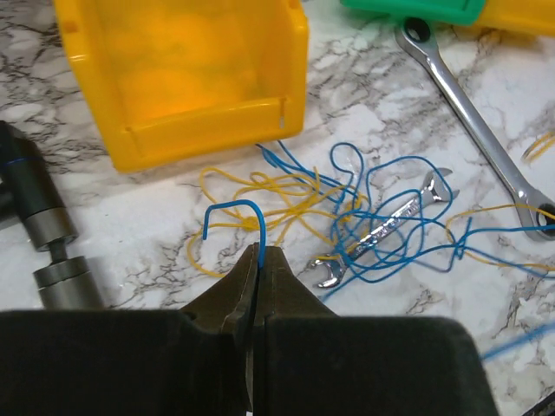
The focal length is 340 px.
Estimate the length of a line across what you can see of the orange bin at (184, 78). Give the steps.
Real size ~ 12.0 cm
Edges: (80, 85), (304, 85)
Apparent size = 304 - 80 = 224 px
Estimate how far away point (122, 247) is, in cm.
21.4
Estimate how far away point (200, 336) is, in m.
0.04
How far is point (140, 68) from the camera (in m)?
0.24
